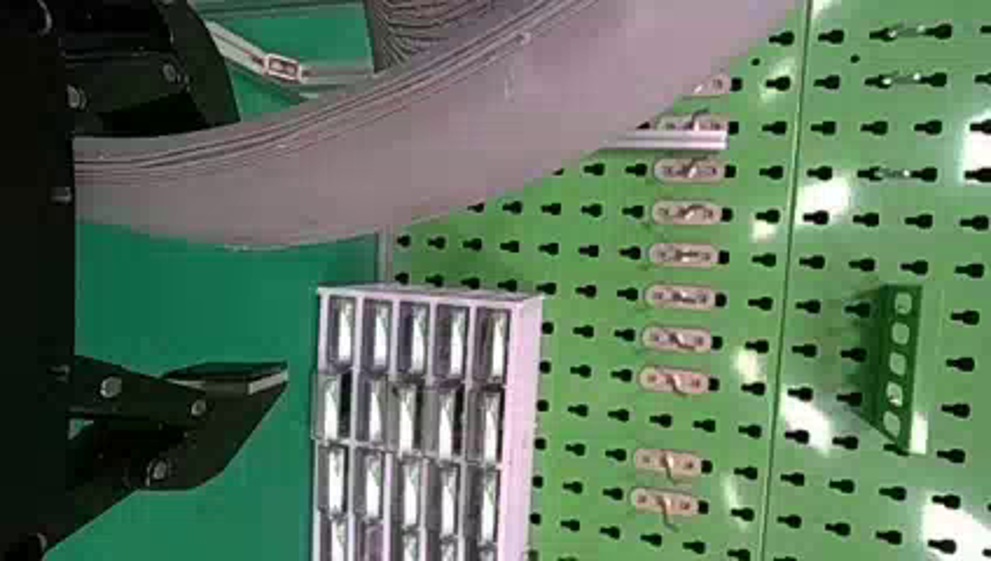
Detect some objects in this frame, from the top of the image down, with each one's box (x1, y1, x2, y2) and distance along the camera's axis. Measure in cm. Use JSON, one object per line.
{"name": "green pegboard", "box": [764, 0, 991, 561], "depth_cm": 53.7}
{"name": "green pegboard", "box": [393, 12, 804, 561], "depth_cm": 61.5}
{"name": "metal pegboard hook", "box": [869, 23, 954, 42], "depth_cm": 53.5}
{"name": "metal pegboard hook", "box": [680, 157, 706, 180], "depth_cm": 59.0}
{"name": "metal pegboard hook", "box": [643, 325, 715, 353], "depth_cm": 59.5}
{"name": "metal pegboard hook", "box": [636, 449, 704, 484], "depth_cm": 60.0}
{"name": "metal pegboard hook", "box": [631, 489, 704, 531], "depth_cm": 60.3}

